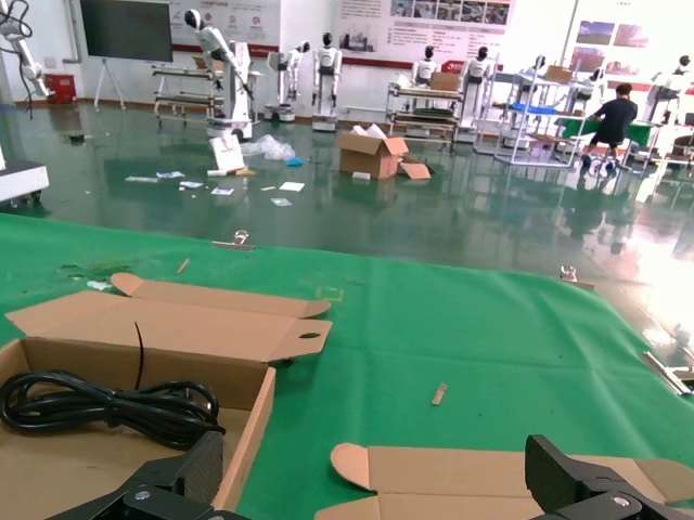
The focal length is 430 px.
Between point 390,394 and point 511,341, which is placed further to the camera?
point 511,341

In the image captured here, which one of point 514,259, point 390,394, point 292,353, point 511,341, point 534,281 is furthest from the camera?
point 514,259

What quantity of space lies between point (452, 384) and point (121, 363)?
0.334 metres

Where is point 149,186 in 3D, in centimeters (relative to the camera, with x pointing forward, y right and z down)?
(341.8, -161.9, -61.6)

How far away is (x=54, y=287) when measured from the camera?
22.56 inches

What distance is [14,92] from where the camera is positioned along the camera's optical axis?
516.1cm

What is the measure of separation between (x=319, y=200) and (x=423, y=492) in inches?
128.93

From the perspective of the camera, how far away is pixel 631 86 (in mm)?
5047

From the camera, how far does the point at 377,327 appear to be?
552mm

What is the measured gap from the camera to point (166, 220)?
285.2cm

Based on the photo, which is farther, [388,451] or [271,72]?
[271,72]

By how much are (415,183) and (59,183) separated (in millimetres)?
3079

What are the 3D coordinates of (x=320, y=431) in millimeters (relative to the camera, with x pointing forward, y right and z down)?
(386, -26, 154)

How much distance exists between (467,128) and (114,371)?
5.847 m

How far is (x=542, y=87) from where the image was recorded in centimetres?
511.1

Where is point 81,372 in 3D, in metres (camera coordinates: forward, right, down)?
(0.398, -0.253, 0.104)

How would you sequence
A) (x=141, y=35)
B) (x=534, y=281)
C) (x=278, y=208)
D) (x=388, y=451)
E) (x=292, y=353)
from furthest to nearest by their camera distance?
(x=141, y=35) > (x=278, y=208) > (x=534, y=281) > (x=292, y=353) > (x=388, y=451)

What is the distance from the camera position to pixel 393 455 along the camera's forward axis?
366 mm

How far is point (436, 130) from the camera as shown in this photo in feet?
19.398

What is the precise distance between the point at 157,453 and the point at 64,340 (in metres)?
0.142

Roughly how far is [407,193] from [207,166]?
6.309ft

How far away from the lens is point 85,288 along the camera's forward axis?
0.576m

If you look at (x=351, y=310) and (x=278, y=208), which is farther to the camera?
(x=278, y=208)
